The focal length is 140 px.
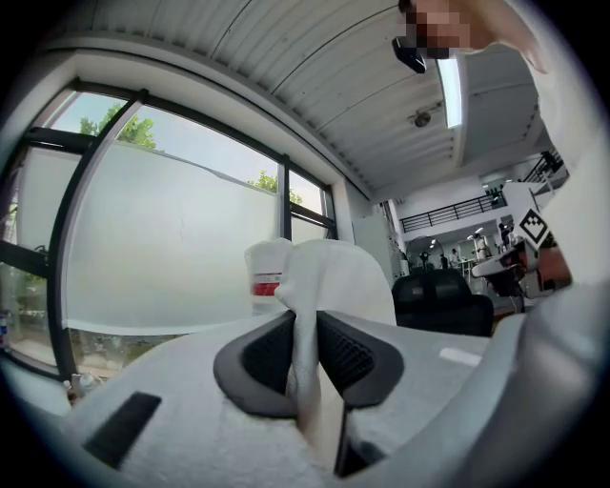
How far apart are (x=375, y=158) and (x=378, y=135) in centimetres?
48.2

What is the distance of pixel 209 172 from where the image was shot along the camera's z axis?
3.278 ft

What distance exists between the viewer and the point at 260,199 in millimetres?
1340

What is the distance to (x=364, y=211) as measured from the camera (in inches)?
100.73

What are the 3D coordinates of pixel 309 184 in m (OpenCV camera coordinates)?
(0.064, -0.846, 2.088)

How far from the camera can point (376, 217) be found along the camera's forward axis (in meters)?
1.689

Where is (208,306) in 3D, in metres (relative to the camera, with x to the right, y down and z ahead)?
(-0.664, 0.456, 0.824)

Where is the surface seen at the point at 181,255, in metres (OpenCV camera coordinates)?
(-0.812, 0.104, 0.770)

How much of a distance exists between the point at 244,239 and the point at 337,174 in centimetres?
169.7

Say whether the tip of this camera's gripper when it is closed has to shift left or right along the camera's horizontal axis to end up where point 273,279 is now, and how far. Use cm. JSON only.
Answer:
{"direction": "left", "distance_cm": 14.7}

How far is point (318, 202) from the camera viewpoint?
218.4cm

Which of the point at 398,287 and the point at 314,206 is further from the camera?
the point at 314,206

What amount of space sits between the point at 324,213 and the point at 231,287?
172.0 cm

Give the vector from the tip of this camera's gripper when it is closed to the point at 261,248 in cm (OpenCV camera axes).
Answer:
(-20.3, -1.7, 51.7)

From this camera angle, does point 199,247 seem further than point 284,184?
No

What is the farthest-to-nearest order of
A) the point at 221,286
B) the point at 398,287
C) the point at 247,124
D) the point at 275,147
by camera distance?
the point at 275,147 > the point at 247,124 > the point at 221,286 > the point at 398,287

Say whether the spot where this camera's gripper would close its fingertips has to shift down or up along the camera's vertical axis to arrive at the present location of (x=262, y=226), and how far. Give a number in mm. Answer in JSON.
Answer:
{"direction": "up", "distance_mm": 182}

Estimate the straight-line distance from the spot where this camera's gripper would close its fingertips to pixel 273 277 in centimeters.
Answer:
53.1

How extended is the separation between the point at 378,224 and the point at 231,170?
1731 millimetres

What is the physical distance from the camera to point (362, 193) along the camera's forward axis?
2.764m

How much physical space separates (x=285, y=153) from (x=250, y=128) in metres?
0.530

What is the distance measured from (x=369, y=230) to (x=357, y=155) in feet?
4.140

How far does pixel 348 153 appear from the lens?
6.545 feet

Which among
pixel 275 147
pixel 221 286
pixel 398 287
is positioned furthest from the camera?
pixel 275 147

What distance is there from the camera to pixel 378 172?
2393mm

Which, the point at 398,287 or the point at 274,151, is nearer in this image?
the point at 398,287

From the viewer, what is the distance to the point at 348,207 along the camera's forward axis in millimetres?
2018
